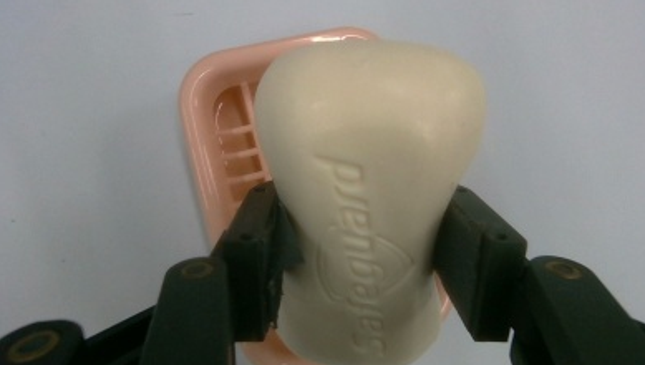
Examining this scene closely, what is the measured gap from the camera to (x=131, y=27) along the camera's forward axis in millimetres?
155

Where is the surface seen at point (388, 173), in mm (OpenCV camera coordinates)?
(14, -2, 77)

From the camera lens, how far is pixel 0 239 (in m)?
0.147

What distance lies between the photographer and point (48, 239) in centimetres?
14.9

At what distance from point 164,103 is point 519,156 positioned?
16.9 cm

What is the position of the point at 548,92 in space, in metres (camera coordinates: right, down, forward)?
(0.114, -0.046, 0.180)

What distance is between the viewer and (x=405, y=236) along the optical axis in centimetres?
8.3

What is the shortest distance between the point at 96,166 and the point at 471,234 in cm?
15.0

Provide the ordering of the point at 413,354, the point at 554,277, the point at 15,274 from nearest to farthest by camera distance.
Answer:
the point at 554,277
the point at 413,354
the point at 15,274

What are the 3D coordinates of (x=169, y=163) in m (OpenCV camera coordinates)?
(-0.066, -0.008, 0.156)

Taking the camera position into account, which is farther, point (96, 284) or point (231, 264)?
point (96, 284)

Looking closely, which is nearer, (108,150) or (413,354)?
(413,354)

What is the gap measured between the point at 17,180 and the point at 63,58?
0.178 feet

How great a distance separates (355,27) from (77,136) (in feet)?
0.419

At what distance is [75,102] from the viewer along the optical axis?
15.2 cm

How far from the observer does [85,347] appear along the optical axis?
0.187 feet

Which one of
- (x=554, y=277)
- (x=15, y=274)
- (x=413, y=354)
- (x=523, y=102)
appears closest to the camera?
(x=554, y=277)

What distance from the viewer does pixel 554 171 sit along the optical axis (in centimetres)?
18.0

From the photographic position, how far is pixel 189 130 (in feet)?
0.415

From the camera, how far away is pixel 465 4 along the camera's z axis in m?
0.175

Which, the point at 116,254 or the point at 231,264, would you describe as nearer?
the point at 231,264

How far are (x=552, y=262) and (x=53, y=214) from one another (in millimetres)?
176

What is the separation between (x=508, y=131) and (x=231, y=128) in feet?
0.434
